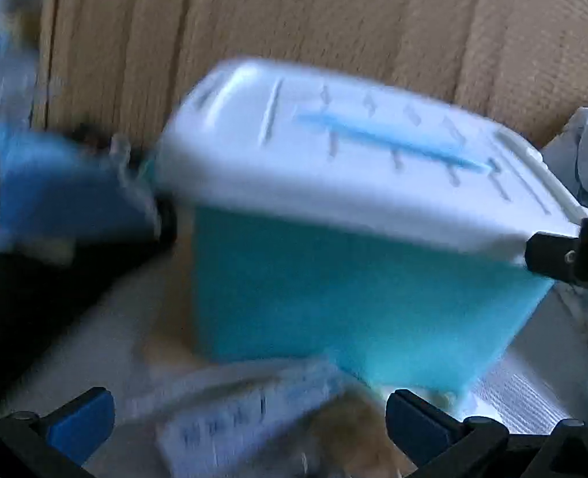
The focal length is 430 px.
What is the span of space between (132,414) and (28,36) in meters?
0.479

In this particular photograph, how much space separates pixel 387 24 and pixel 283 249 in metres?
0.389

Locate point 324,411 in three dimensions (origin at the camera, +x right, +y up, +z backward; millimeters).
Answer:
(19, -97, -230)

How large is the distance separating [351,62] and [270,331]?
1.207ft

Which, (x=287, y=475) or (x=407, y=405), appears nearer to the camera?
(x=407, y=405)

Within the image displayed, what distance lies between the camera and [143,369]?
258 millimetres

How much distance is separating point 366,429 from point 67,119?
48.0cm

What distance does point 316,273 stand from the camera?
0.735 feet

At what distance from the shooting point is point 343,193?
184 mm

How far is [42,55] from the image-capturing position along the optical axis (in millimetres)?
431

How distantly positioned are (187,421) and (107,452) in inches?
1.95

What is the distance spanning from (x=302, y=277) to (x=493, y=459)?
0.514ft

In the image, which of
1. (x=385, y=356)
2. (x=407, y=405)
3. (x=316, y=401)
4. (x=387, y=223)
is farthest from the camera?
(x=385, y=356)

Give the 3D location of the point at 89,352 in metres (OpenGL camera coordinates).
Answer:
(-0.136, -0.074, -0.258)

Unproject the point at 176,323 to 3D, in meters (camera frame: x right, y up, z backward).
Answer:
(-0.086, -0.061, -0.303)

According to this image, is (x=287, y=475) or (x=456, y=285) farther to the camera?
(x=456, y=285)

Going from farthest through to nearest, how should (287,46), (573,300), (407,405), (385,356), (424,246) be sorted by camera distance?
(287,46)
(573,300)
(385,356)
(424,246)
(407,405)

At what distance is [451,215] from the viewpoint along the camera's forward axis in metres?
0.186

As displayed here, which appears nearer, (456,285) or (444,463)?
(444,463)

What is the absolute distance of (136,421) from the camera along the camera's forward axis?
0.216m

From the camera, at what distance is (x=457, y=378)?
279 millimetres

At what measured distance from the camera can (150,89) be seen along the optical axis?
470 millimetres

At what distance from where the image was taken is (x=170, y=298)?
326mm
